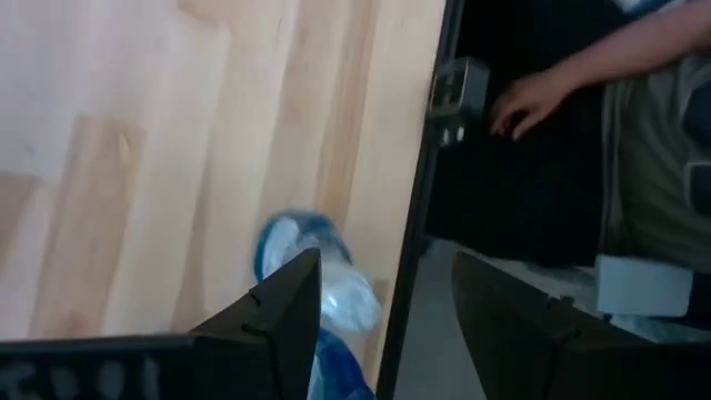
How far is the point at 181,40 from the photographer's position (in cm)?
28.8

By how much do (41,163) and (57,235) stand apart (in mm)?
52

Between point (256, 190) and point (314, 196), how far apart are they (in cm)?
5.4

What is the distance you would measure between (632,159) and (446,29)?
45.4cm

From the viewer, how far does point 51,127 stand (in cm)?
25.4

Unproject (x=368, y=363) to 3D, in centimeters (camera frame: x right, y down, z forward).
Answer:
(1.0, 16.4, 36.1)

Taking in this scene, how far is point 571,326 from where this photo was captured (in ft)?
0.21

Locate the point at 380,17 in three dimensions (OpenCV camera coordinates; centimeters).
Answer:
(2.2, -18.8, 36.4)

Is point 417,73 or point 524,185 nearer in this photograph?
point 417,73

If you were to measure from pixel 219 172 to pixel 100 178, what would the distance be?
3.32 inches

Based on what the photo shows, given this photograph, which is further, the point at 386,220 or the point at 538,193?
the point at 538,193

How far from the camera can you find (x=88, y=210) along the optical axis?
264 millimetres

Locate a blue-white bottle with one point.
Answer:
[328,291]

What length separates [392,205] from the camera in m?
0.37

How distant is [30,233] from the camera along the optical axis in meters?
0.25

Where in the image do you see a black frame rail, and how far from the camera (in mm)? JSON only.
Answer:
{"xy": [417, 222], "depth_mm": 382}

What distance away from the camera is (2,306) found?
244 mm

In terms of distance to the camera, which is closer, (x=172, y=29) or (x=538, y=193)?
(x=172, y=29)

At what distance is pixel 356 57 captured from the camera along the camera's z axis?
0.35 meters
